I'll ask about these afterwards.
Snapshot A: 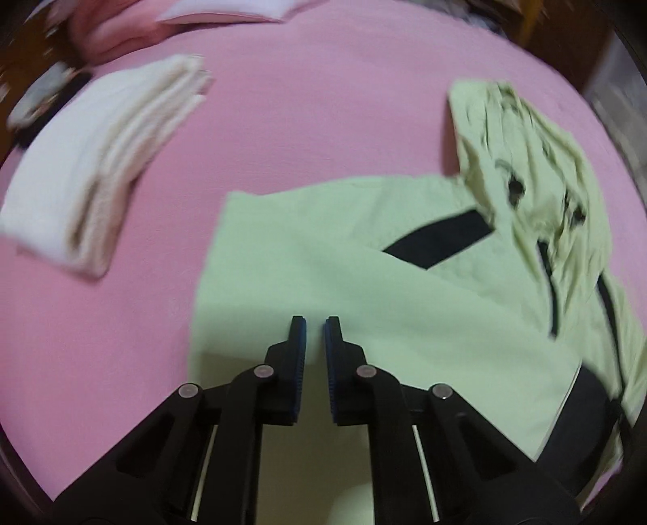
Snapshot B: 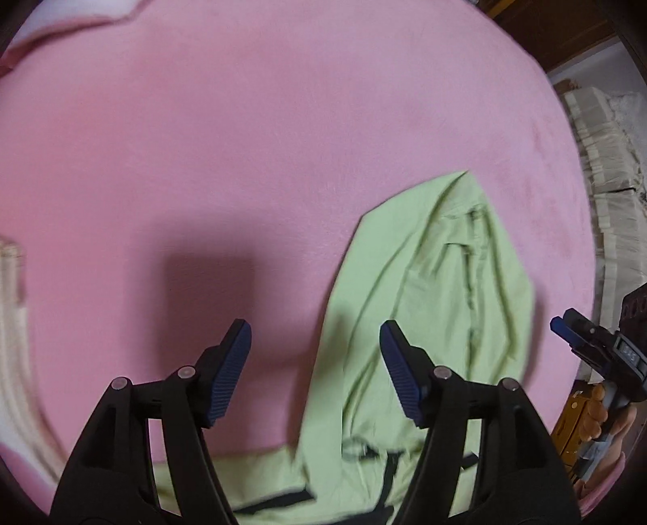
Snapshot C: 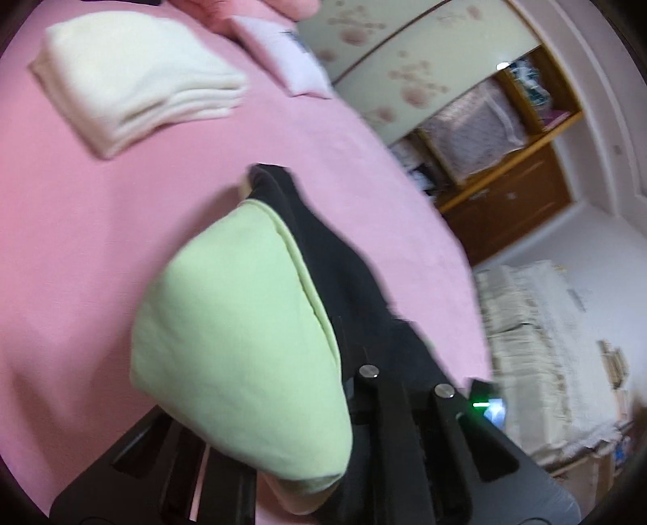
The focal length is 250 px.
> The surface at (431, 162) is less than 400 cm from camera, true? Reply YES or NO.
YES.
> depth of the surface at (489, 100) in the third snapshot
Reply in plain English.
It's about 172.6 cm away.
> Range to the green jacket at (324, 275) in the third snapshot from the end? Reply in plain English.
Depth: 13.4 cm.
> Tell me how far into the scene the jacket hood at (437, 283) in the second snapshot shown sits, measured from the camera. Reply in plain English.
That's 21.2 cm.
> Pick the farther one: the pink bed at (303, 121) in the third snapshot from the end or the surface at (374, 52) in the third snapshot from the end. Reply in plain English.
I'd go with the surface at (374, 52) in the third snapshot from the end.
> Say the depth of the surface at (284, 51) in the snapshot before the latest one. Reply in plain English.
I'd say 20.0 cm.
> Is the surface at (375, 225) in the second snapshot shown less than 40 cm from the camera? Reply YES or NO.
YES.
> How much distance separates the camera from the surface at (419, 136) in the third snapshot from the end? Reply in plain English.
Close to 20.4 cm.
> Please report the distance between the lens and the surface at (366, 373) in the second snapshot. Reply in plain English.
Around 18.9 cm.
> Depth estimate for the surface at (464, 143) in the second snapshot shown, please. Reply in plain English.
26.9 cm from the camera.
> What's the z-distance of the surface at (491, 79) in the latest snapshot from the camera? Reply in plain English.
I'd estimate 156.7 cm.
